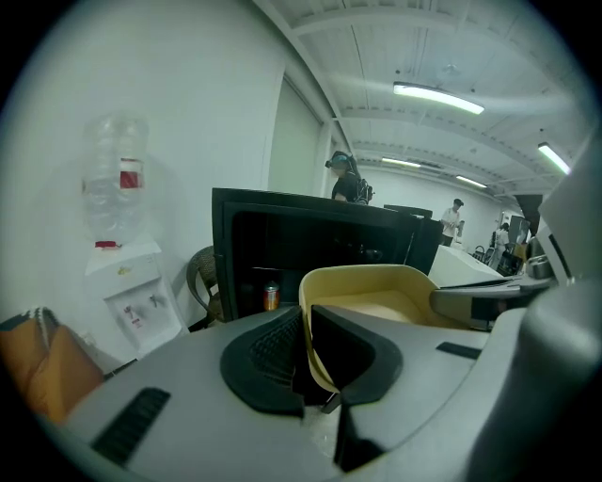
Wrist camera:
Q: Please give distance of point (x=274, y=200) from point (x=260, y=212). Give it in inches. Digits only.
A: 1.1
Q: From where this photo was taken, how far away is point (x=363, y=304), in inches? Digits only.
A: 6.1
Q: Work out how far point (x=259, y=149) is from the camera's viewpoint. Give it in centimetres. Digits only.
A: 103.7
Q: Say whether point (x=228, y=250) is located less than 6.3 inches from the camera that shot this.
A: No.
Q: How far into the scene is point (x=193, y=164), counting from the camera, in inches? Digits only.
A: 24.8
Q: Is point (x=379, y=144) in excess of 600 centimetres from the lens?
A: No.
